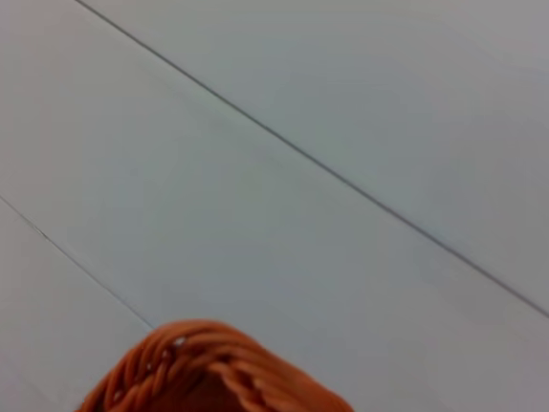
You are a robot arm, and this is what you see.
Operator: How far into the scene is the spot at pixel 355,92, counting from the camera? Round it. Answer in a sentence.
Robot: The range from the camera to the spot at pixel 355,92 is 0.56m.
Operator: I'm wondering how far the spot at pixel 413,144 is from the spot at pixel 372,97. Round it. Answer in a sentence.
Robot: The actual distance between the spot at pixel 372,97 and the spot at pixel 413,144 is close to 0.06m.
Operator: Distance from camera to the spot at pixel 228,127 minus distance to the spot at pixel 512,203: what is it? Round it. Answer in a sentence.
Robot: In this image, the spot at pixel 228,127 is behind the spot at pixel 512,203 by roughly 0.13m.
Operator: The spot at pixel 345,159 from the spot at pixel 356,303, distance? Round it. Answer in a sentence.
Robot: The spot at pixel 345,159 and the spot at pixel 356,303 sit about 0.15m from each other.
